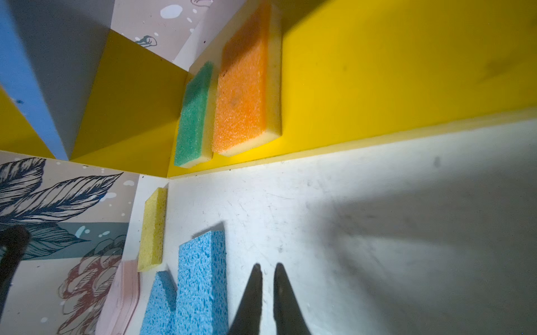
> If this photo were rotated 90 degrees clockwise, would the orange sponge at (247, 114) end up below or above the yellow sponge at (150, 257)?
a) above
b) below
b) below
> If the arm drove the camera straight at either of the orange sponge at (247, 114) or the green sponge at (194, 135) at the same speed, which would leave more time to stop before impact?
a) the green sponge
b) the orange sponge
a) the green sponge
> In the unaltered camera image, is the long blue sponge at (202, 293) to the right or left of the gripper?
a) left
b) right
a) left
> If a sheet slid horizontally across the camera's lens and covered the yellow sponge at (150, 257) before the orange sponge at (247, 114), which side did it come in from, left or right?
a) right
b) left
b) left
